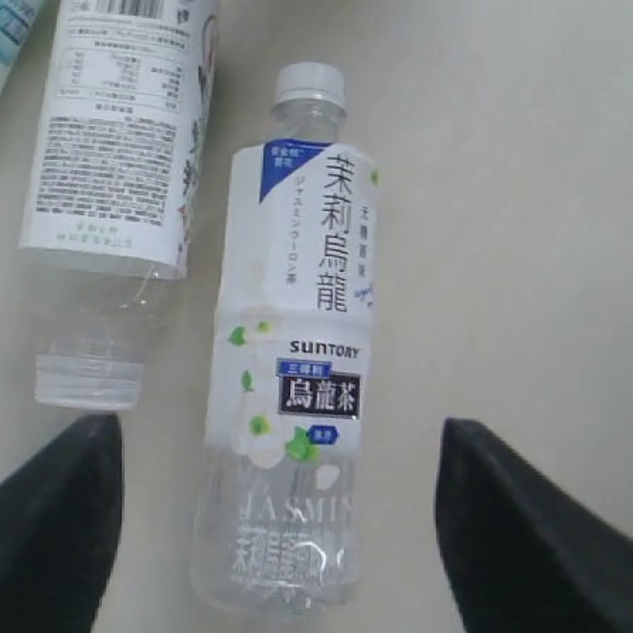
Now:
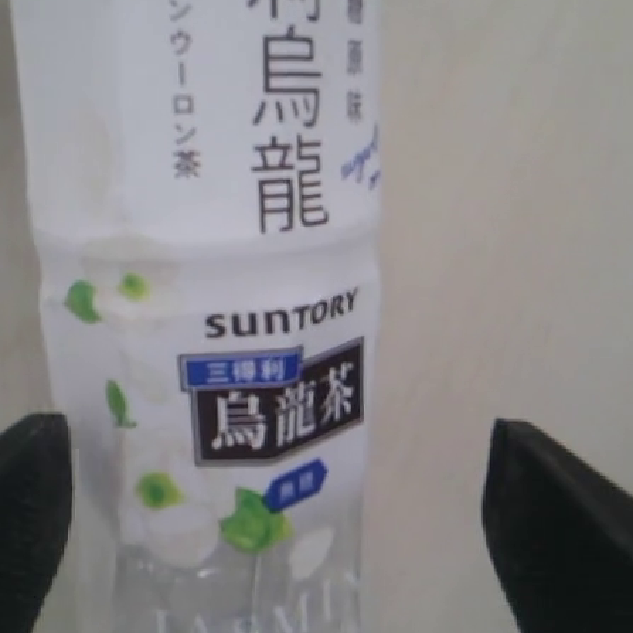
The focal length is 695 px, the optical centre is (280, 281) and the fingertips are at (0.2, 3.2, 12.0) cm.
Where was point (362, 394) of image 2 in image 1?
[358, 405]
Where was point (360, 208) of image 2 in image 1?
[362, 313]
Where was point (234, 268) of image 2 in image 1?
[305, 321]
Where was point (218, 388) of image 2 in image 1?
[292, 376]
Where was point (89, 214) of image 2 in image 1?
[248, 297]
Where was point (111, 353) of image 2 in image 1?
[248, 357]
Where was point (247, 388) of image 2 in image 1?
[305, 377]
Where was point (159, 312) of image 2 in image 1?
[272, 337]
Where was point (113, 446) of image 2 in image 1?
[241, 402]
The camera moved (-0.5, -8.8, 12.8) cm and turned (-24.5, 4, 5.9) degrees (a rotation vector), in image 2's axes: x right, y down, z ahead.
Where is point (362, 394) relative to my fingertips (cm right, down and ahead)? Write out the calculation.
Match in image 1: (358, 405)
Lens distortion: small
Without the rotation = (358, 405) rotated by (24.5, -4, -5.9) degrees = (306, 97)
Parallax in y = 97 − 394 = -297 px
Pixels from centre = 97 − 281 = -184 px
Depth = (focal length × move down − pixels from centre × move ahead) ÷ parallax = (695 × (-8.8) − (-184) × 12.8) ÷ (-297) = (-6116 − (-2355.2)) ÷ (-297) = -3760.8 ÷ (-297) = 12.7 cm
Right of the camera = (x − centre x) × depth ÷ focal length = (362 − 280) × 12.7 ÷ 695 = 1.5 cm
Down from the camera = (y − centre y) × depth ÷ focal length = (394 − 281) × 12.7 ÷ 695 = 2.1 cm
Offset = (right, down, depth) − fingertips = (1.5, 2.1, 12.7) − (0.2, 3.2, 12.0) = (1.3, -1.1, 0.7) cm
Is that point where the fingertips would close? maybe
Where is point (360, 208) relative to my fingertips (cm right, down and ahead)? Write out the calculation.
Match in image 1: (362, 313)
Lens distortion: small
Without the rotation = (362, 313) rotated by (24.5, -4, -5.9) degrees = (304, -4)
Parallax in y = -4 − 208 = -212 px
Pixels from centre = -4 − 281 = -285 px
Depth = (focal length × move down − pixels from centre × move ahead) ÷ parallax = (695 × (-8.8) − (-285) × 12.8) ÷ (-212) = (-6116 − (-3648)) ÷ (-212) = -2468 ÷ (-212) = 11.6 cm
Right of the camera = (x − centre x) × depth ÷ focal length = (360 − 280) × 11.6 ÷ 695 = 1.3 cm
Down from the camera = (y − centre y) × depth ÷ focal length = (208 − 281) × 11.6 ÷ 695 = -1.2 cm
Offset = (right, down, depth) − fingertips = (1.3, -1.2, 11.6) − (0.2, 3.2, 12.0) = (1.1, -4.4, -0.4) cm
Is that point where the fingertips would close? no
